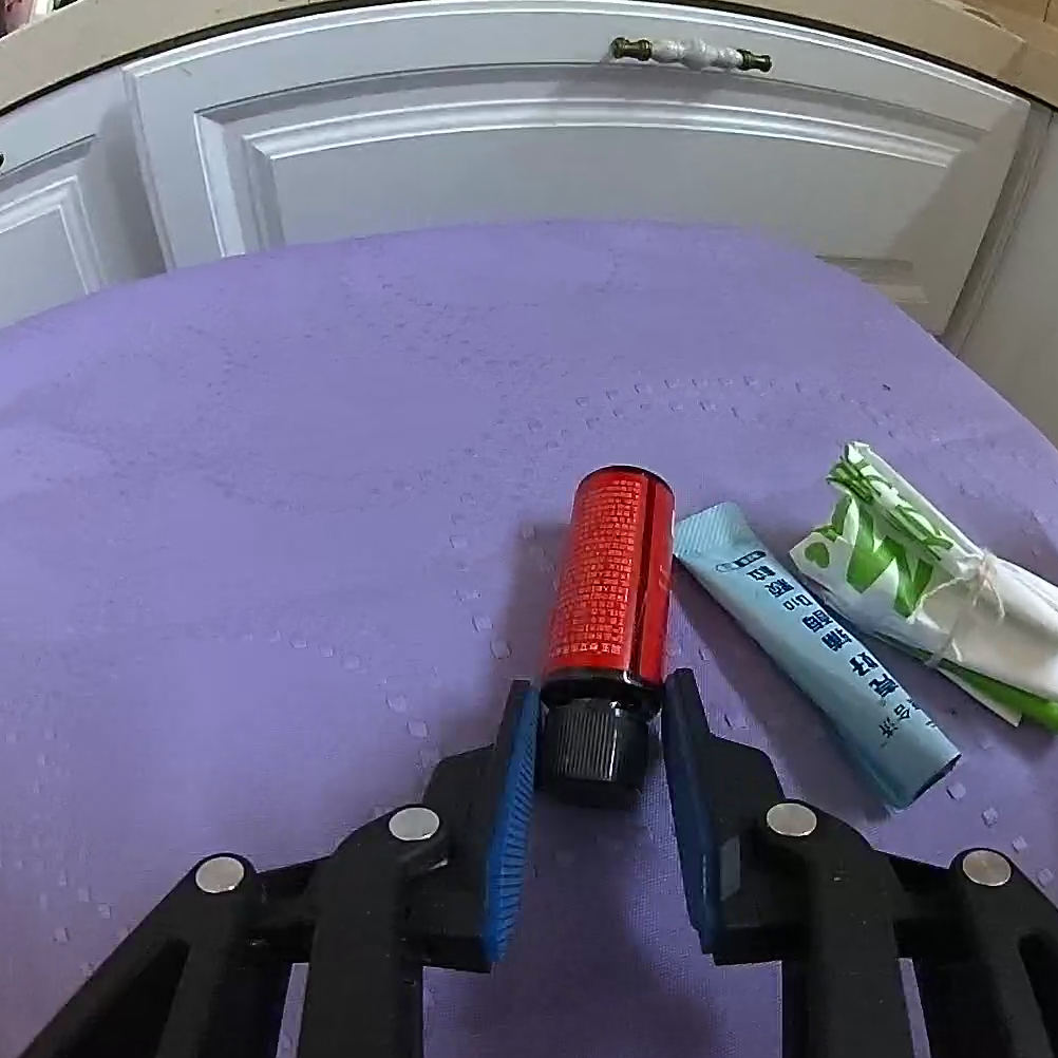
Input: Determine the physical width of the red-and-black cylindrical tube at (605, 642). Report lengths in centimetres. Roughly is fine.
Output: About 2 centimetres
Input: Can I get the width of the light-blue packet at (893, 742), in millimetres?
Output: About 15 millimetres
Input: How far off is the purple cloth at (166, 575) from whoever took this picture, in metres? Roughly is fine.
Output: About 0.14 metres
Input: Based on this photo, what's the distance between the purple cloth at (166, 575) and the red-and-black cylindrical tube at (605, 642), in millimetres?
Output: About 114 millimetres
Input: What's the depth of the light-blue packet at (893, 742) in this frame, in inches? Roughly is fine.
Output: About 4 inches
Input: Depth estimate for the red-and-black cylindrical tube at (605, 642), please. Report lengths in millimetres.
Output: About 117 millimetres
